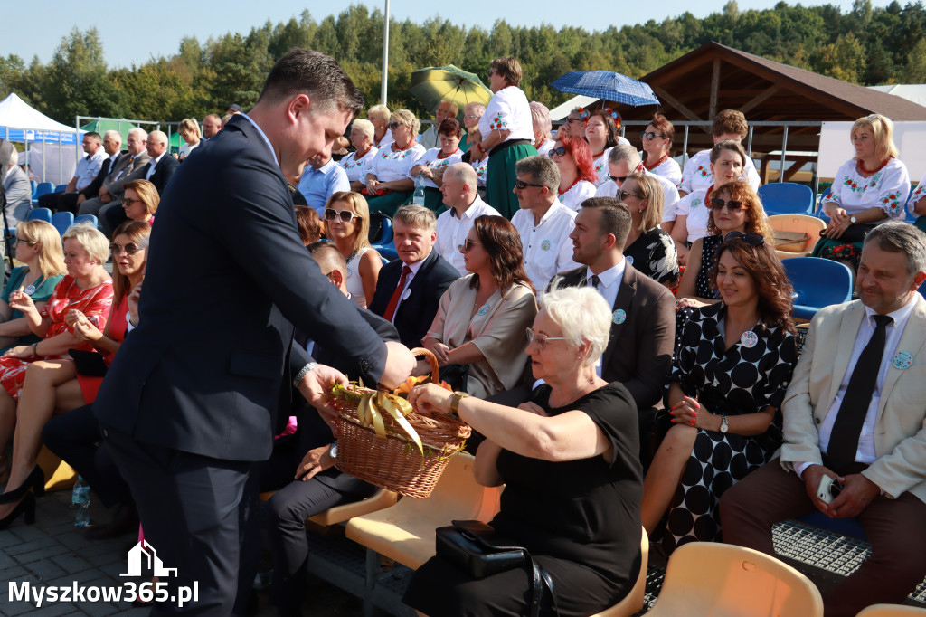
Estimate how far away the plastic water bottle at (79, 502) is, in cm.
414.5
